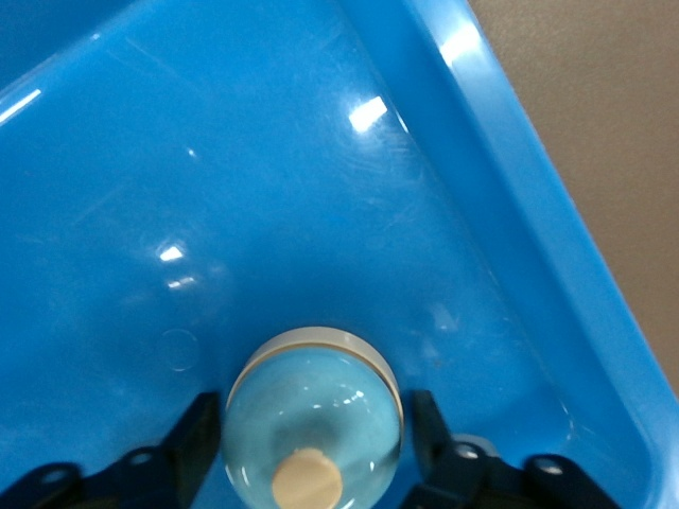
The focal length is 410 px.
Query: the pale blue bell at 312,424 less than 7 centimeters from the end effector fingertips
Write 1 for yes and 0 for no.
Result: 1
